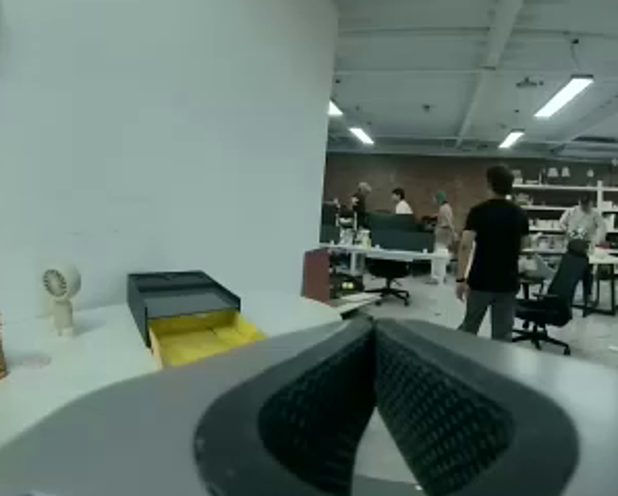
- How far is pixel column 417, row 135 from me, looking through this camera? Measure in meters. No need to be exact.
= 4.49
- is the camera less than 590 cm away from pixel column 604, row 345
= yes
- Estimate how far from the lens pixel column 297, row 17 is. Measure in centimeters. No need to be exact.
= 108
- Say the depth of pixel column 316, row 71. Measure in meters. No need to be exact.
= 1.37
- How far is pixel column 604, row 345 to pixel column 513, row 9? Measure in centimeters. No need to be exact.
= 352
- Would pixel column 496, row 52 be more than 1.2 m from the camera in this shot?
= yes
